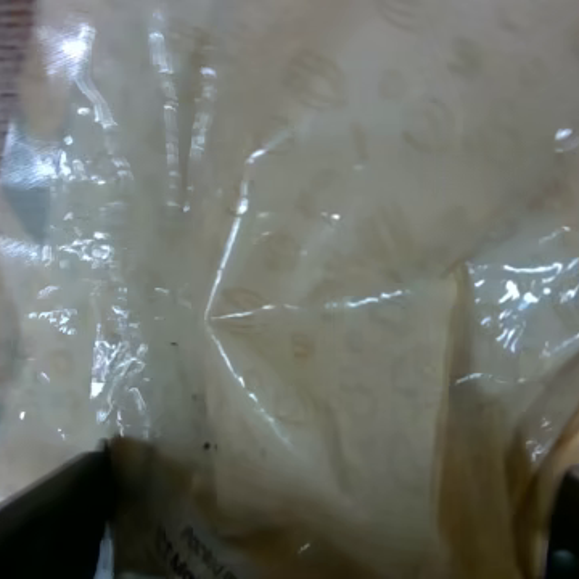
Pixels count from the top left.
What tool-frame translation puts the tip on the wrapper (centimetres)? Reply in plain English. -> In the end effector's own frame, reaching the wrapper takes a move of 1.8 centimeters right, 3.7 centimeters up and 1.7 centimeters forward.
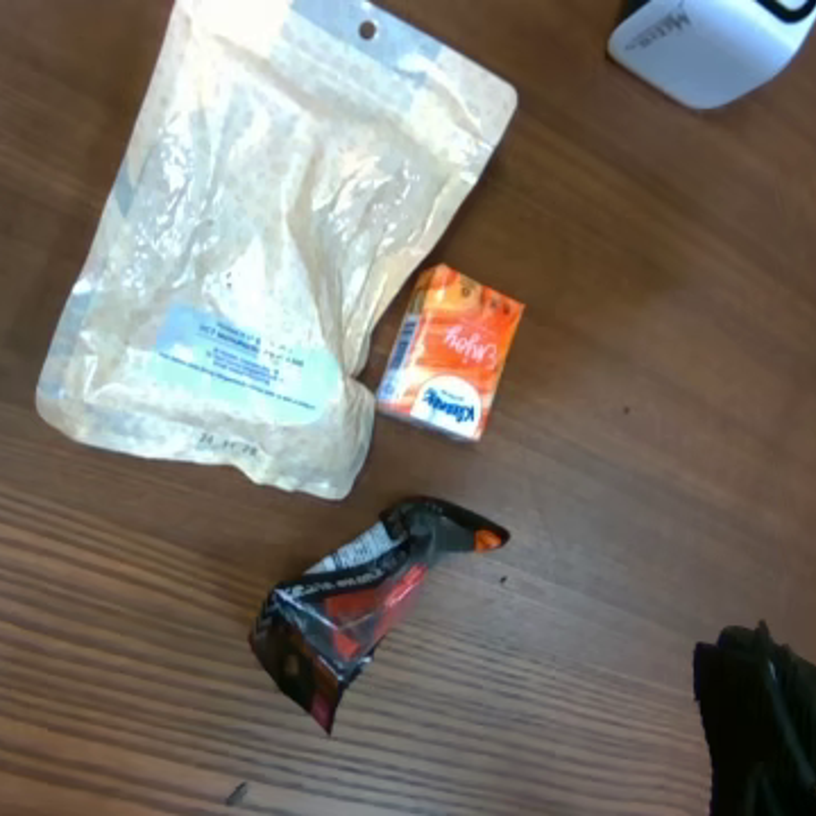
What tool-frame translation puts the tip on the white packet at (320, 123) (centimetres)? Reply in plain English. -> In the end effector's own frame, reaching the white packet takes a move of 0.9 centimeters left, 4.3 centimeters up and 27.7 centimeters forward.
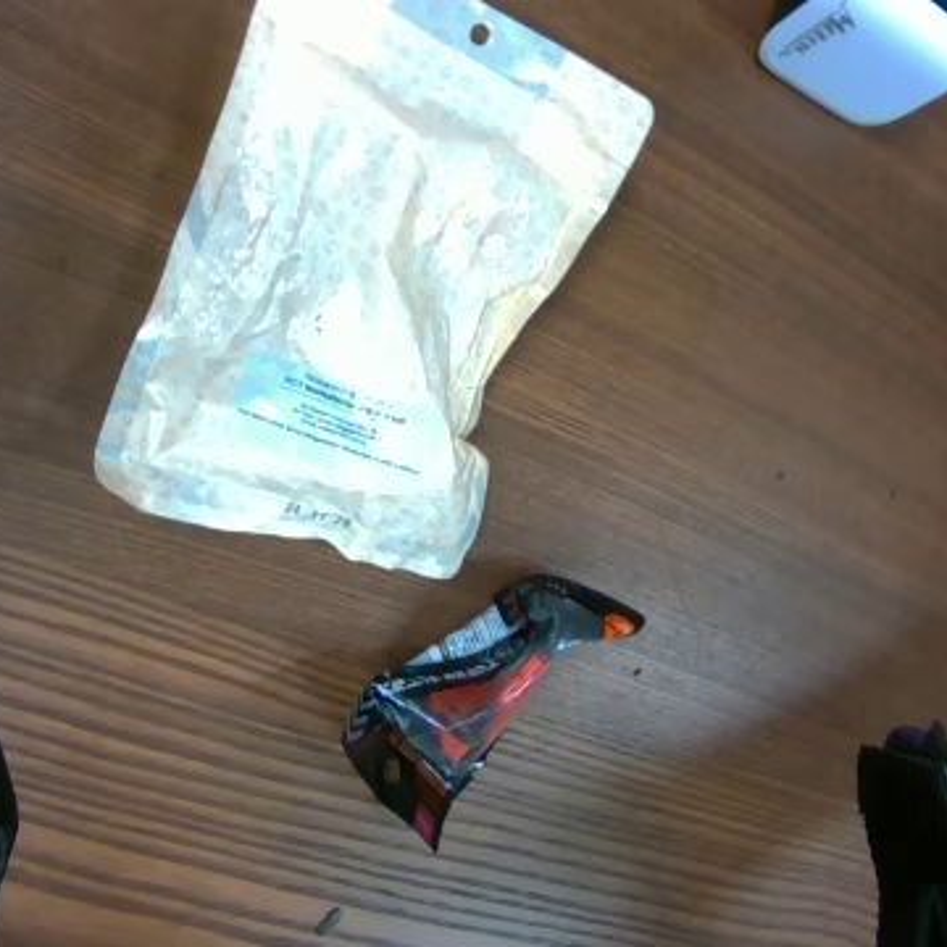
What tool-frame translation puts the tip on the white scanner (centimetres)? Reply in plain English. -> In the end effector's own frame, reaching the white scanner takes a move of 19.5 centimeters right, 7.5 centimeters up and 36.3 centimeters forward.
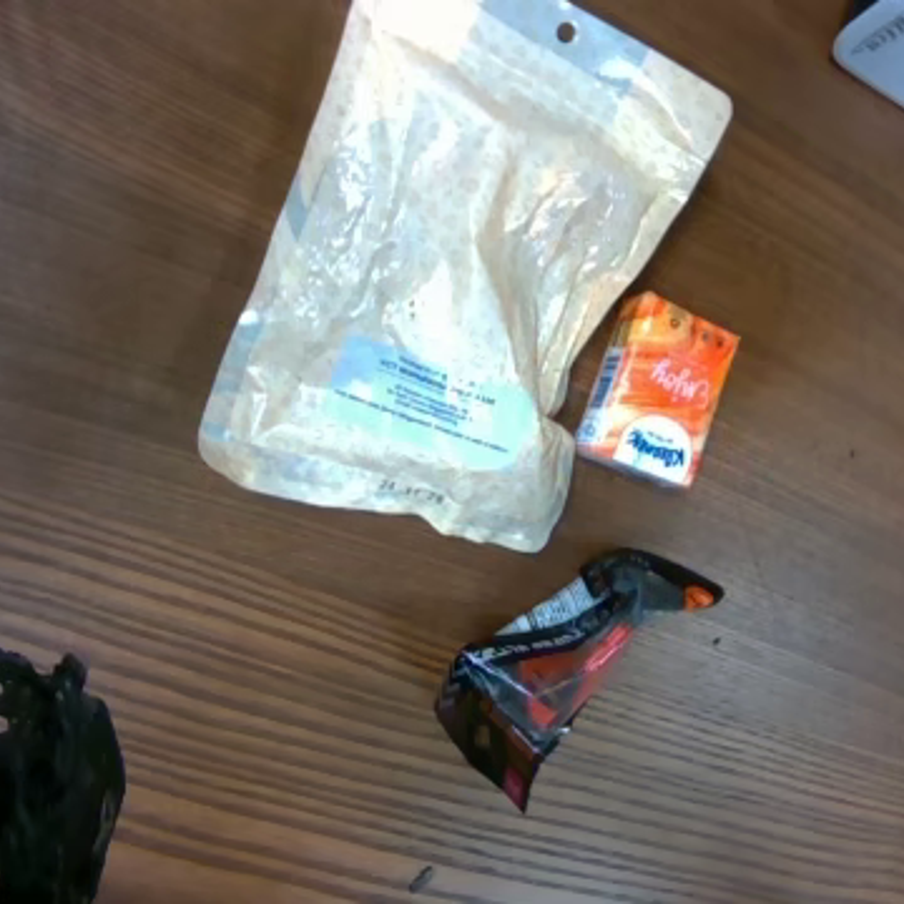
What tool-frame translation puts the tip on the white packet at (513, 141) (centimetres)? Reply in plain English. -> In the end effector's own frame, reaching the white packet at (513, 141) takes a move of 0.9 centimeters left, 4.1 centimeters up and 27.4 centimeters forward.
